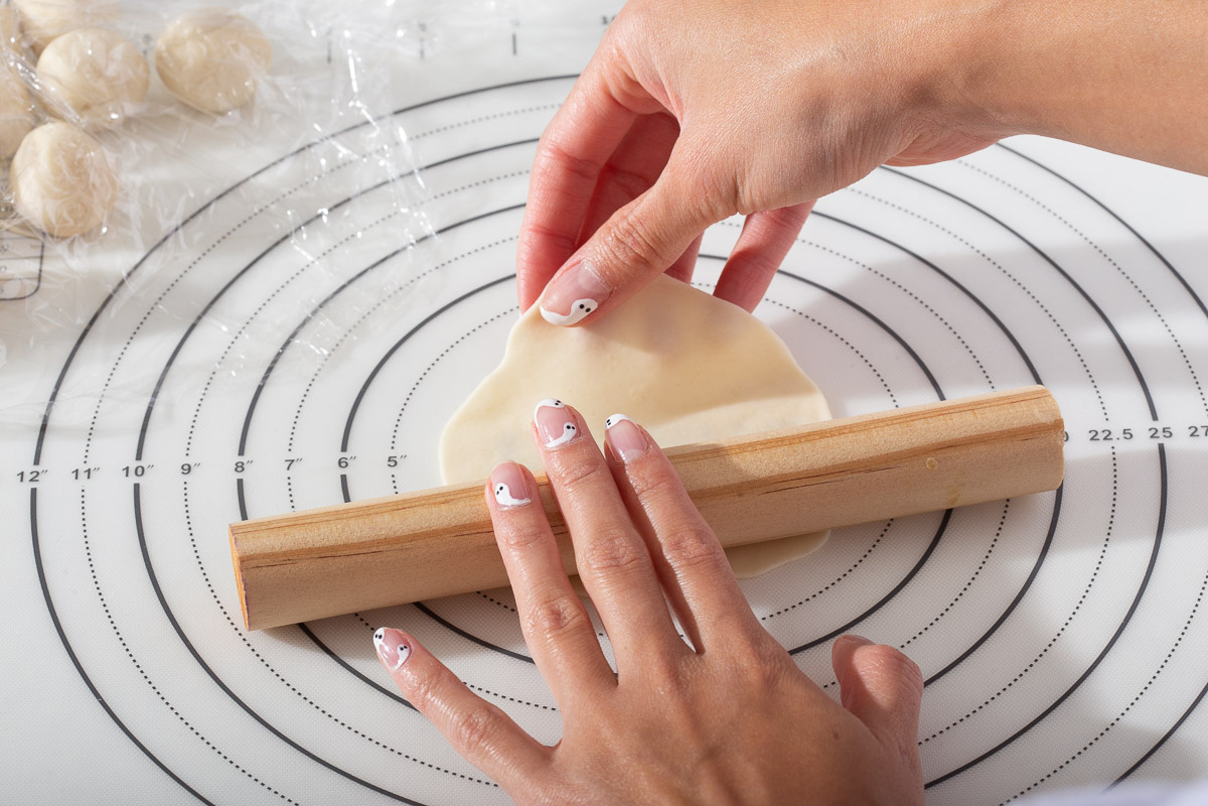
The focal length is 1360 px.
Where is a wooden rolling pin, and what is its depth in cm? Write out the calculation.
Position in the image: (714, 484)
Opposite edges: (237, 580), (1058, 435)
Span in pixels = √((1058 − 237)² + (580 − 435)²) = 834 px
True span ≈ 20.2 cm
Depth = focal length × true span ÷ span in pixels = 1360 × 20.2 ÷ 834 = 32.9 cm
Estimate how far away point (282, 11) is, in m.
0.462
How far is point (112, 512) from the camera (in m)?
0.362
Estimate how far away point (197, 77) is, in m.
0.432
